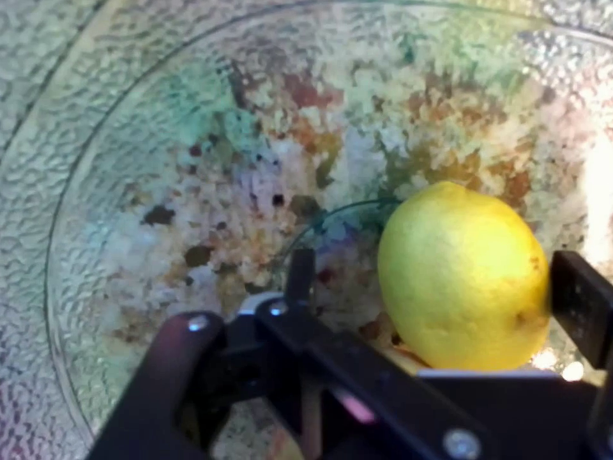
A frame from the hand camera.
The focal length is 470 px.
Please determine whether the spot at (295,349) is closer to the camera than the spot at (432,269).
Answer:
Yes
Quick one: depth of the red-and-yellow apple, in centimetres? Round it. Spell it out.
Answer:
Not in frame
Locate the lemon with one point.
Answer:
(465,275)
